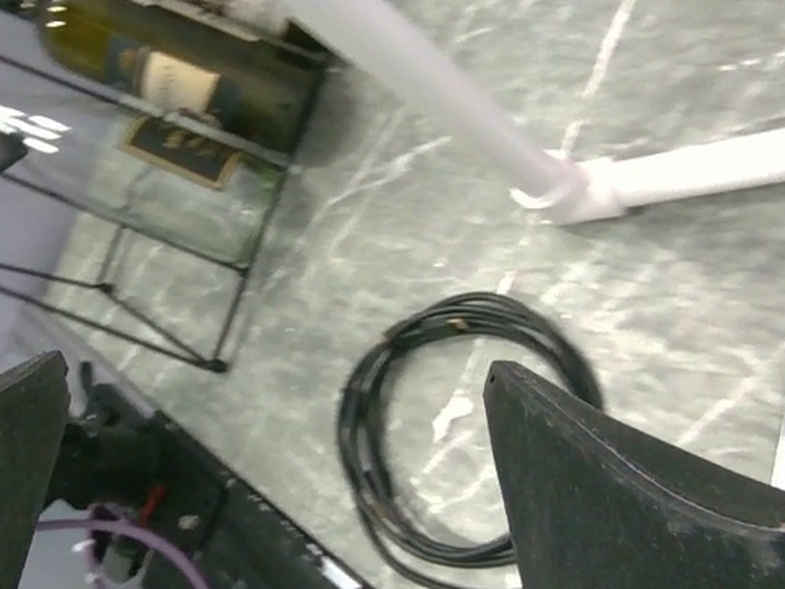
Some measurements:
gripper advance to level with the wine bottle at 134,42: 37.9 cm
the wine bottle at 134,42 L/R: left
